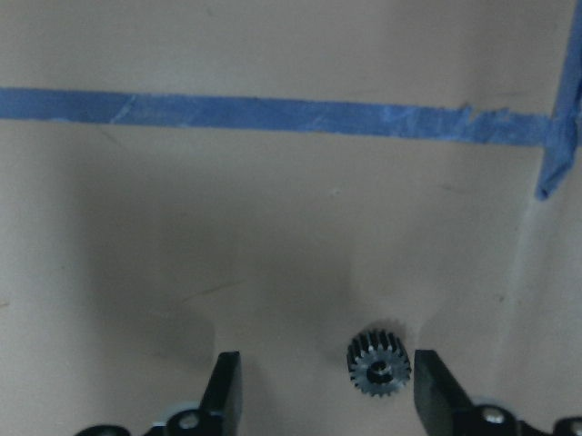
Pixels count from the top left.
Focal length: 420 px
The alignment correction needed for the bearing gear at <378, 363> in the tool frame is 18 mm right and 7 mm up.
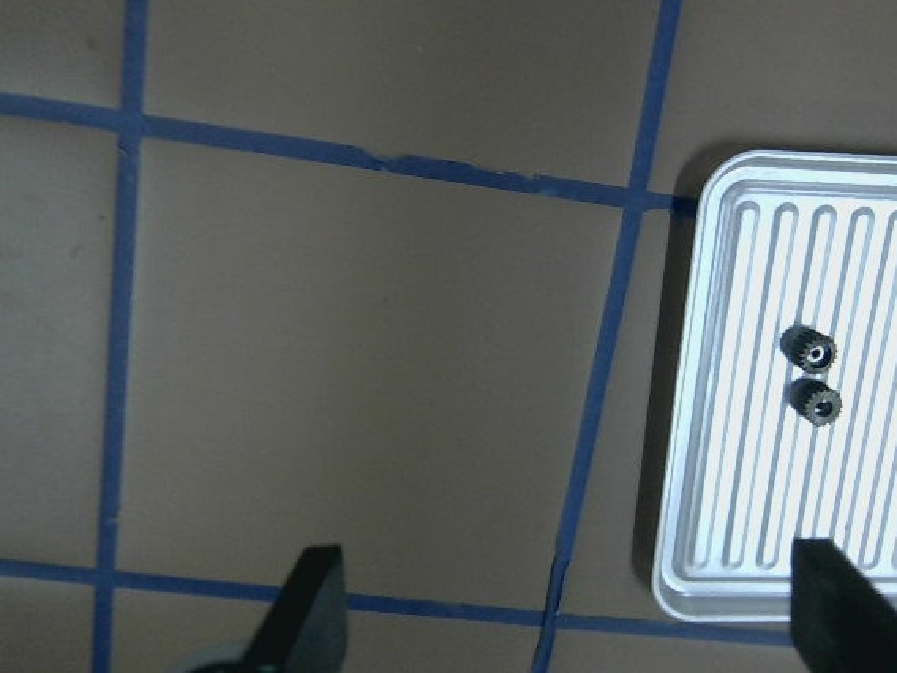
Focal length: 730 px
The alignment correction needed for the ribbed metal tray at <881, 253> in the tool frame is 180 mm right and 54 mm up.
